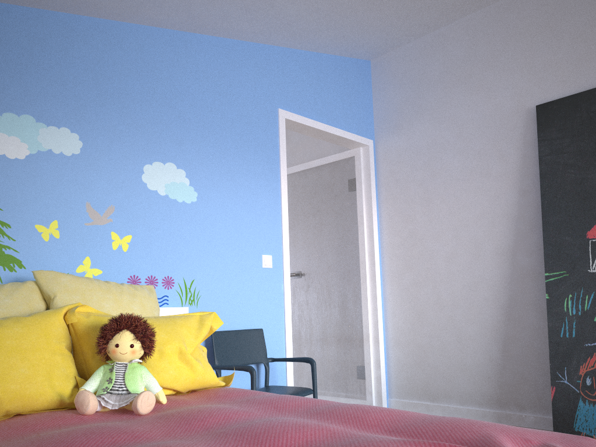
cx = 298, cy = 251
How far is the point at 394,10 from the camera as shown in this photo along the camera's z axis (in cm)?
331

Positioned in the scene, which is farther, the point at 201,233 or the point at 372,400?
the point at 372,400

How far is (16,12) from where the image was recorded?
92.7 inches

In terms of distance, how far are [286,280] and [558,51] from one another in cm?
223

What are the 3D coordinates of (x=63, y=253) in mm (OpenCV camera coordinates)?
(-1087, 7, 2385)

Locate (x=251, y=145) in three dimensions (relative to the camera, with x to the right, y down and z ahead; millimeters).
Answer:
(-294, -673, 3273)

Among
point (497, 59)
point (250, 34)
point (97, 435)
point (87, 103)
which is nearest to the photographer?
point (97, 435)

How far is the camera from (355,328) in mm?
4098

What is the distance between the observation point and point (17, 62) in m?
2.34

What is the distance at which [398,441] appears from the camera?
43.4 inches

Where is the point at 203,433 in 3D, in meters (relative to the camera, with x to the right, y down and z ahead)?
(-0.24, 0.47, 1.32)

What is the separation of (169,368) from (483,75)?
2941mm

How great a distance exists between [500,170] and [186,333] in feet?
8.01

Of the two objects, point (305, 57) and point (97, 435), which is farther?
point (305, 57)

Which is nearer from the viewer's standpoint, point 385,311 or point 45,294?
point 45,294

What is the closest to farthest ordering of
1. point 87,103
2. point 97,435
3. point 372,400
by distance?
point 97,435
point 87,103
point 372,400

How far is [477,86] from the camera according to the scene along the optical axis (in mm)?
3599

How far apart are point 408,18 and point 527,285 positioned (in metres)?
1.95

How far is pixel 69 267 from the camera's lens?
2.40 m

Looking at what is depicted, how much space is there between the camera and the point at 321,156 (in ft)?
15.2

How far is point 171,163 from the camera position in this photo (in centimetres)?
285

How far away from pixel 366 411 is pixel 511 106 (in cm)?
269

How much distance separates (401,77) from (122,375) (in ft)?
10.8
